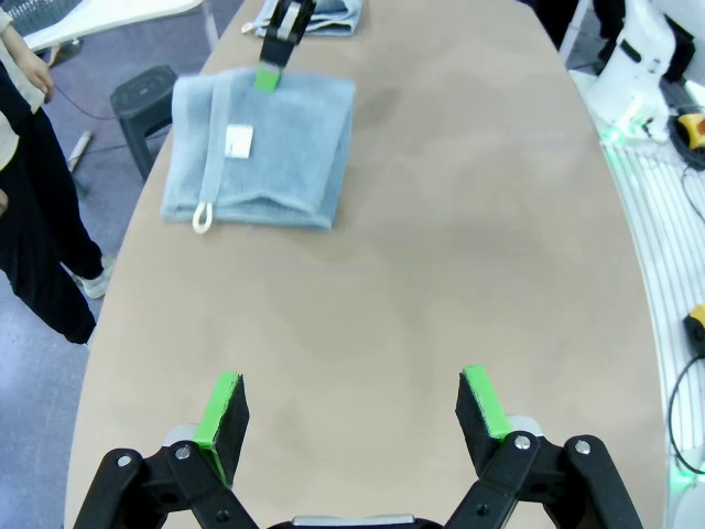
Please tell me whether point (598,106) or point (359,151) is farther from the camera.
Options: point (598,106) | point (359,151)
point (598,106)
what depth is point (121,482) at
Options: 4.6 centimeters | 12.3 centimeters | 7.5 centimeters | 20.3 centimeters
7.5 centimeters
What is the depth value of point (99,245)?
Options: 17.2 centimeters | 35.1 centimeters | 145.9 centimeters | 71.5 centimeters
145.9 centimeters
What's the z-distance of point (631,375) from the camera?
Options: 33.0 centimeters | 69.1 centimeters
33.0 centimeters
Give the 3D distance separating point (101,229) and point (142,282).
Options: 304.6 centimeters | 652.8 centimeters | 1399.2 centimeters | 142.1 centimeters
142.1 centimeters
